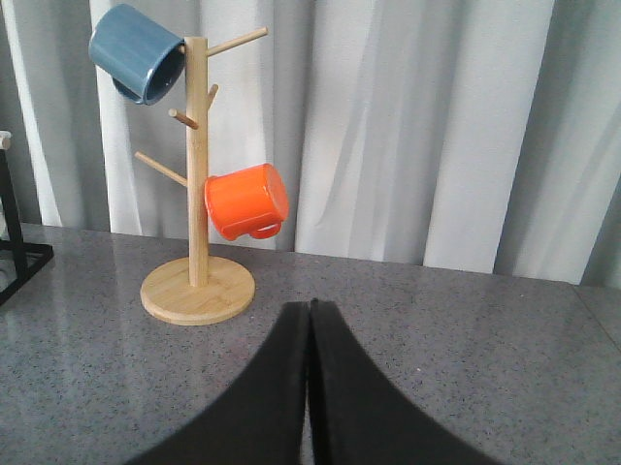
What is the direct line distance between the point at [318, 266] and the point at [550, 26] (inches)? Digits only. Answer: 15.7
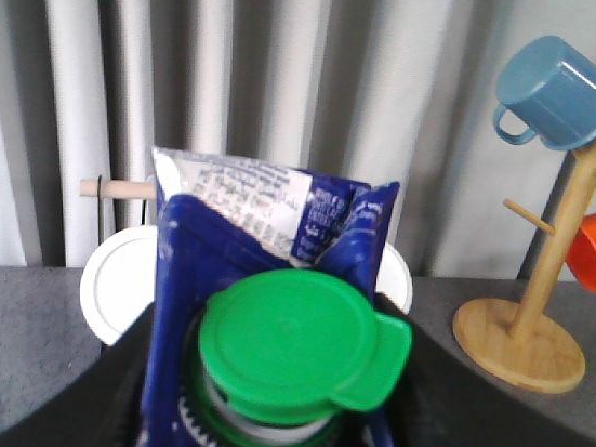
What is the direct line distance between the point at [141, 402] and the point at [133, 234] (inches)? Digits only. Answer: 11.4
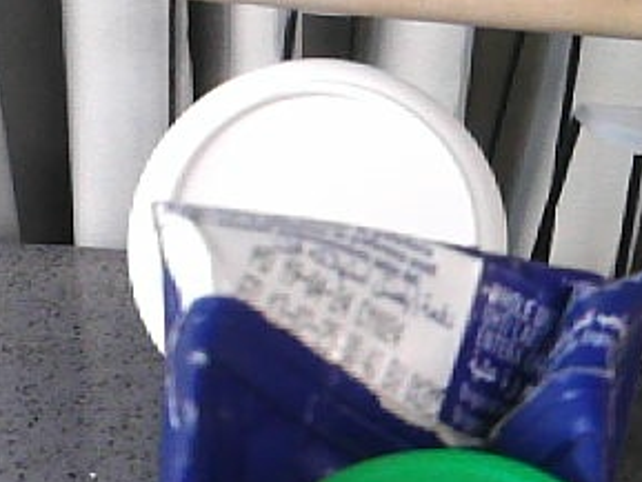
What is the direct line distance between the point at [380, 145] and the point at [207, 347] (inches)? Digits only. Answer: 6.5
